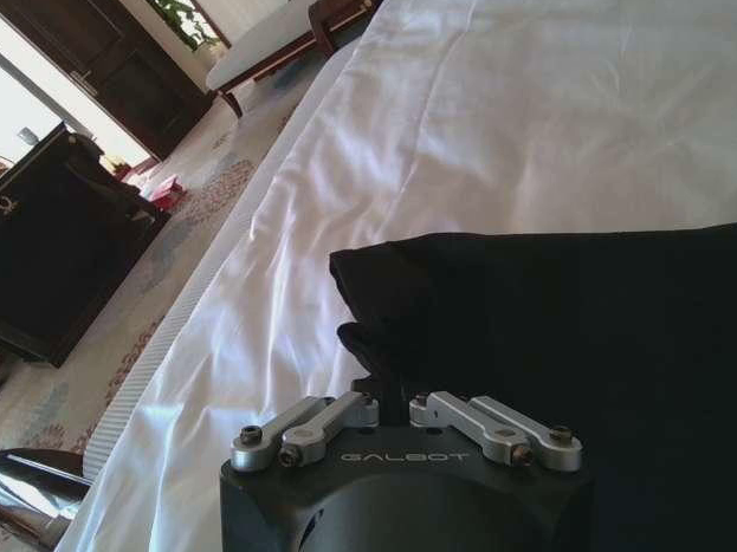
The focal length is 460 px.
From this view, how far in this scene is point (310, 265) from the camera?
428mm

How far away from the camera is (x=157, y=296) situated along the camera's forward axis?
237.9 centimetres

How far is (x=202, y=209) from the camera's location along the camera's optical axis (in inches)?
111.50

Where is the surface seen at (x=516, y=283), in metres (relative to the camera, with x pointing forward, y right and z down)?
(0.256, 0.082, 0.004)

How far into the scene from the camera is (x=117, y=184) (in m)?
3.134

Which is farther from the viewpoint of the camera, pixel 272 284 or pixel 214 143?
pixel 214 143

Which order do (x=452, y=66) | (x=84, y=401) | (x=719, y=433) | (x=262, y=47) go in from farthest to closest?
(x=262, y=47), (x=84, y=401), (x=452, y=66), (x=719, y=433)

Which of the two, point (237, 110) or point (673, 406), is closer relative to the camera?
point (673, 406)

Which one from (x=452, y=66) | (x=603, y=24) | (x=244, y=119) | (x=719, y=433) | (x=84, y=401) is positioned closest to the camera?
(x=719, y=433)

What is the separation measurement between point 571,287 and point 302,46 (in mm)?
3318

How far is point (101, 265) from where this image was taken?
2933 mm

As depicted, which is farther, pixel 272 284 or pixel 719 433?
pixel 272 284

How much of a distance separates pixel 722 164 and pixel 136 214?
3.456m

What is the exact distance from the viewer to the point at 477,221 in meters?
0.342

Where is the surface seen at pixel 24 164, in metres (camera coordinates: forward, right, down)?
(2.543, -1.908, -0.617)

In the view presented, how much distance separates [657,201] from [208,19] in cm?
455.4

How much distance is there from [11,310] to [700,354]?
3031 mm

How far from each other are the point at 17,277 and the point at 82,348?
0.516m

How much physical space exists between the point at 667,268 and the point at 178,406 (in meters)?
0.397

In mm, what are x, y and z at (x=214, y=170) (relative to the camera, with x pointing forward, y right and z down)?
(3228, -1073, -735)

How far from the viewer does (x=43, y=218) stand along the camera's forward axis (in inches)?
105.86

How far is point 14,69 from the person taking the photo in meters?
3.740

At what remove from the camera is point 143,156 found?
14.592 feet
